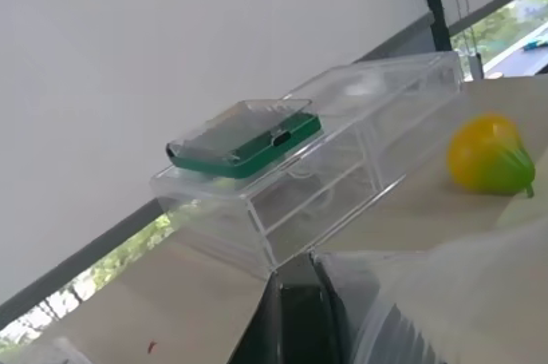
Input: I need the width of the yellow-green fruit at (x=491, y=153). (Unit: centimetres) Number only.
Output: 6.7
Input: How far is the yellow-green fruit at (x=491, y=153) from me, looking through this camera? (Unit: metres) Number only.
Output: 0.433
